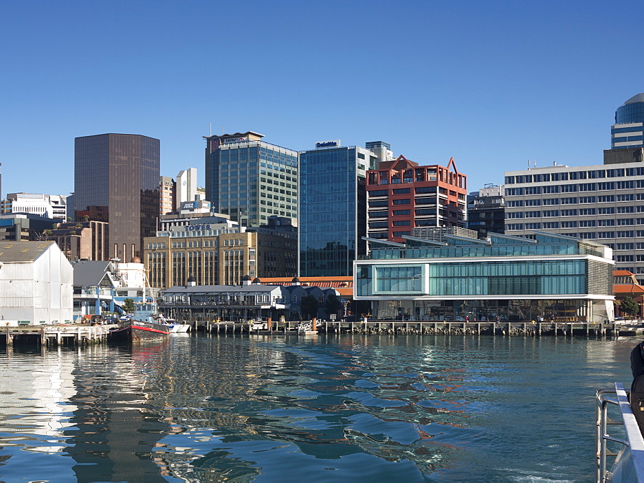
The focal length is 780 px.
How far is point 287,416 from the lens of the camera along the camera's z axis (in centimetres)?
3472

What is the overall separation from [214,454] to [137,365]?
124 ft

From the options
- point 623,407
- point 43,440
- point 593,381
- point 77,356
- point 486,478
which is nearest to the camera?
point 623,407

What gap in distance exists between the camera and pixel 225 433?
99.3 feet

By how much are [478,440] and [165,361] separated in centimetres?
4227

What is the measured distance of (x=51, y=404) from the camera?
38365 millimetres

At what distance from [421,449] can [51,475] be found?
12465 mm

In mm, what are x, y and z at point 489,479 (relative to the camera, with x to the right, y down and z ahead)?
(5081, 7236, 23761)

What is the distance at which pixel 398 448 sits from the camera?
2802cm

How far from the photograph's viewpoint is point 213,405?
1494 inches

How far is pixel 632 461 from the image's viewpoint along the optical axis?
28.4 feet

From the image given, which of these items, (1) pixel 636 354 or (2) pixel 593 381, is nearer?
(1) pixel 636 354

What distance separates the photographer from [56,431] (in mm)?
30744

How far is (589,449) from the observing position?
89.9 feet

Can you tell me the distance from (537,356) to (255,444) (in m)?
50.3

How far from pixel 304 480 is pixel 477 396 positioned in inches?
807

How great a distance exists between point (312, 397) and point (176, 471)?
17.8 metres

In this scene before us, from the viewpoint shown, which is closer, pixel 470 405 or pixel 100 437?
pixel 100 437

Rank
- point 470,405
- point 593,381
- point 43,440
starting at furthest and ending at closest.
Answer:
point 593,381
point 470,405
point 43,440

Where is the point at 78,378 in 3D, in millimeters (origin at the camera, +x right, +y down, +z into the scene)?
(-15915, 8972, 51063)

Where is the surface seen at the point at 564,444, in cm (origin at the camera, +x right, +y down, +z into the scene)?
(882, 740, 2839)

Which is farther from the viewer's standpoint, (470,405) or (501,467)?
(470,405)

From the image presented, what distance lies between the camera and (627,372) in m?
56.0
